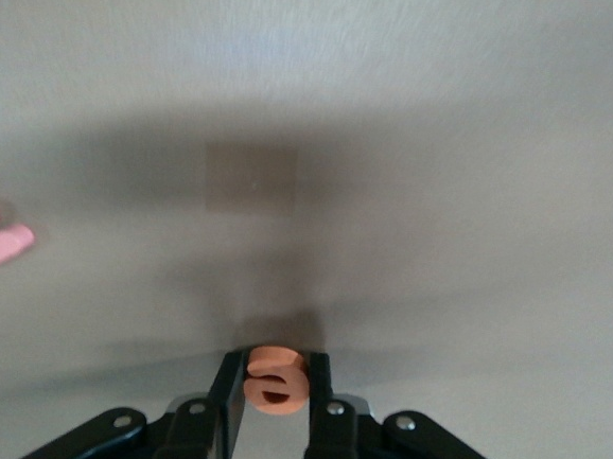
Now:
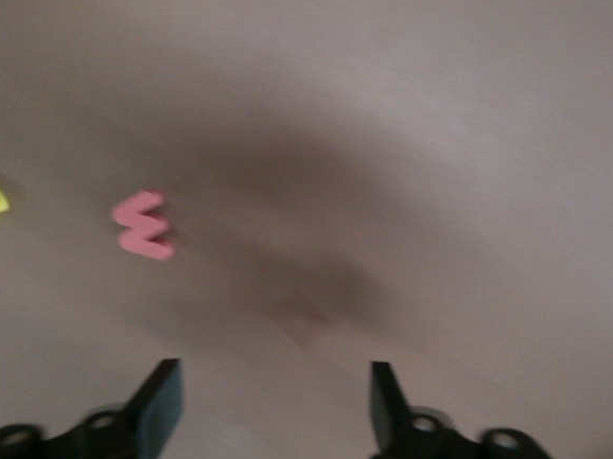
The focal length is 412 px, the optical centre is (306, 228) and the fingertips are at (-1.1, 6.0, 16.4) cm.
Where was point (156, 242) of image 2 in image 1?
[0, 233]
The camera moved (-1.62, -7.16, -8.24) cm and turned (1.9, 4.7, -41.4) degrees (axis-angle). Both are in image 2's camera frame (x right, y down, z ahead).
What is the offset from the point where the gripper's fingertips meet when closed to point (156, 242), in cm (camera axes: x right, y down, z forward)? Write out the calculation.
Match in image 1: (0, 233)
Lens distortion: small
With the camera's turn undone = (0, 233) rotated by (-1.9, -4.7, 41.4) degrees = (24, 19)
Disparity in y = 19 - 242 = -223 px
Pixels from centre = 19 - 228 = -209 px
Depth = (focal length × move down - pixels from centre × move ahead) / disparity = (412 × (-7.16) - (-209) × (-8.24)) / (-223) = (-2949.92 - 1722.16) / (-223) = -4672.08 / (-223) = 21.0 cm
Right of the camera = (x - centre x) × depth / focal length = (156 - 306) × 21.0 / 412 = -7.6 cm
Down from the camera = (y - centre y) × depth / focal length = (242 - 228) × 21.0 / 412 = 0.7 cm
From the fingertips = (right, down, depth) - fingertips = (-7.6, 0.7, 21.0) - (-1.1, 6.0, 16.4) = (-6.5, -5.3, 4.6) cm
Between the fingers? no
